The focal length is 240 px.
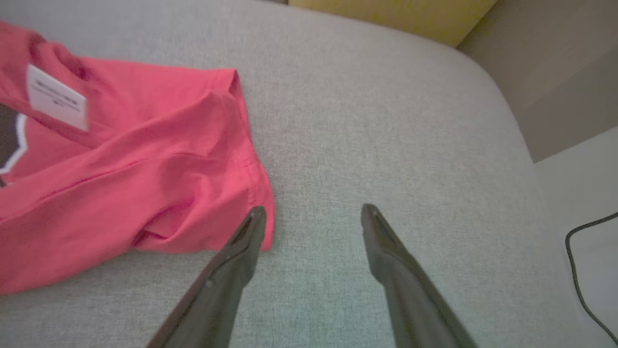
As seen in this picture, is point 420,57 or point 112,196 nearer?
point 112,196

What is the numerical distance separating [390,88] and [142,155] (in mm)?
228

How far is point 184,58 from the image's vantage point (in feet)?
0.66

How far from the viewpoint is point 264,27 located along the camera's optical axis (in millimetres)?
240

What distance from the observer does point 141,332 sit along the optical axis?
13.2 centimetres

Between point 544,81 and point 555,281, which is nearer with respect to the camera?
point 555,281

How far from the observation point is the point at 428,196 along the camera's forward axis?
204mm

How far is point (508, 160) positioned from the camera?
252 millimetres

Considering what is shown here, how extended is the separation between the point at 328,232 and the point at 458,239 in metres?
0.11

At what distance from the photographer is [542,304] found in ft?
0.65

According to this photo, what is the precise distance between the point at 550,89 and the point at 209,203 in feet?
1.47

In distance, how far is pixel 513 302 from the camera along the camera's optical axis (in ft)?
0.62

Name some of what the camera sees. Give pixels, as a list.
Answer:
- black cable (573, 270)

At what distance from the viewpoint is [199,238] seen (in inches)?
5.28

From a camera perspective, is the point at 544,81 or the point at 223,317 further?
the point at 544,81

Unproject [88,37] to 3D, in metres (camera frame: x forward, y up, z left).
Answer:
(0.190, 0.132, 0.186)

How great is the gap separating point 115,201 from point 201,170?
4.5 centimetres

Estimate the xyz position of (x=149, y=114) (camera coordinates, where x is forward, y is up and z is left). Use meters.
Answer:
(0.149, 0.050, 0.101)
